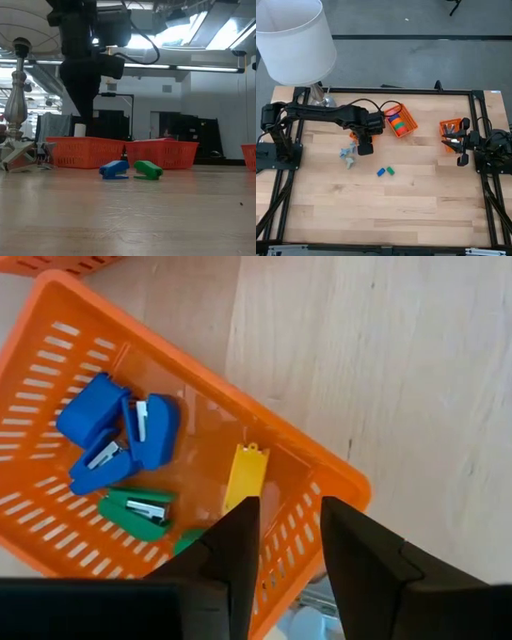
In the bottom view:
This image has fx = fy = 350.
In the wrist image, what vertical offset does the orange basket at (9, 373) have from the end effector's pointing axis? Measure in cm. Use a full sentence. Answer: In the end effector frame, the vertical misalignment between the approach axis and the orange basket at (9, 373) is 3.7 centimetres up.
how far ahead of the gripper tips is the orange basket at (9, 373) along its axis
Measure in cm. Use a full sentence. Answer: For the fingertips to be even with the orange basket at (9, 373), the arm must advance 4.8 centimetres.
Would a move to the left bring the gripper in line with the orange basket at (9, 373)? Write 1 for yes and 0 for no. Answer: 1
